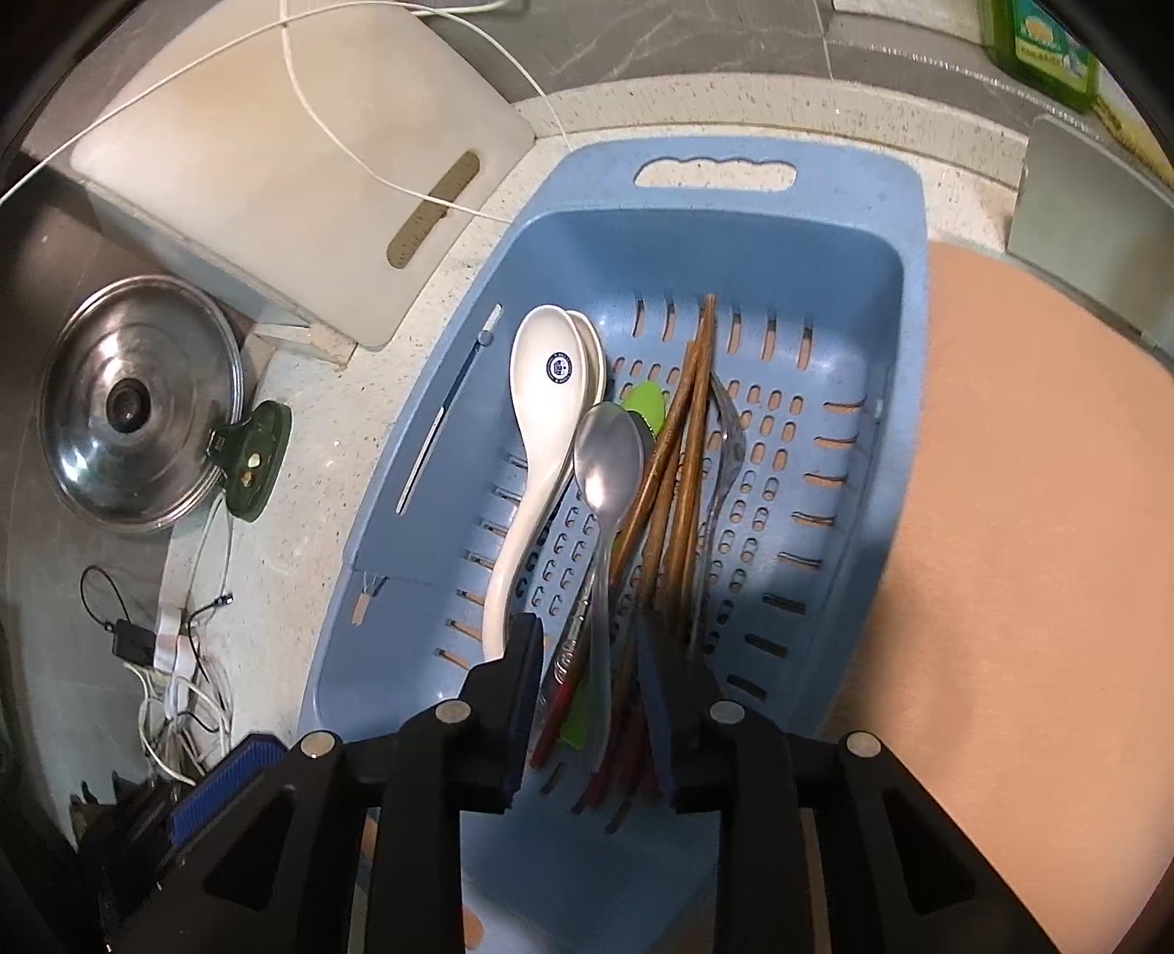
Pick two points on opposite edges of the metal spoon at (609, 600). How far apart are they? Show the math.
True size ≈ 14.2 cm
Endpoints: (609, 402), (609, 734)
Size in the image = 734 - 402 = 332 px
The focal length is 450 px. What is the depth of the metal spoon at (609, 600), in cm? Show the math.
Distance = focal length · true size / size in the image = 450 · 14.2 / 332 = 19.2 cm
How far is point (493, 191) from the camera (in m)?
0.34
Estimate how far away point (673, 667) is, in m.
0.09
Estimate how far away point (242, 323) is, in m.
0.40
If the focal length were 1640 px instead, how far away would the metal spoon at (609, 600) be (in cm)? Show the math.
Distance = focal length · true size / size in the image = 1640 · 14.2 / 332 = 70.1 cm
